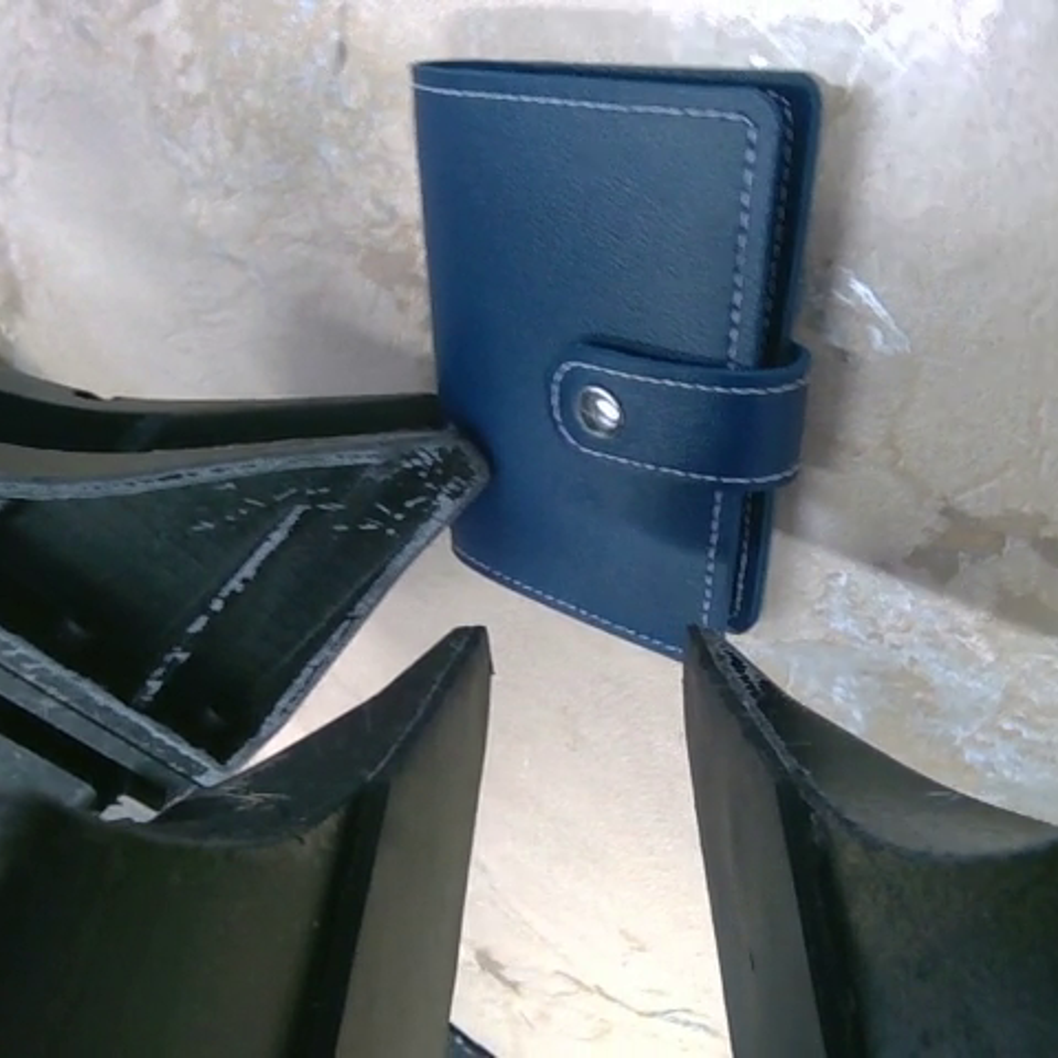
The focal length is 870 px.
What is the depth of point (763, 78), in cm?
12.2
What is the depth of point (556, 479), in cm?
16.9
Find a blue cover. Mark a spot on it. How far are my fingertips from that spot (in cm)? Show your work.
Where the fingertips would meet: at (582, 647), depth: about 14.9 cm
Blue cover: at (620, 210), depth: about 13.5 cm
Forward = object depth - fingertip depth = 13.5 - 14.9 = -1.4 cm
Right of the fingertips: about 0.6 cm
Down from the fingertips: about -7.0 cm
Distance = sqrt(forward^2 + right^2 + down^2) = sqrt((-1.4)^2 + 0.6^2 + (-7.0)^2) = 7.2 cm
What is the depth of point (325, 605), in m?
0.17
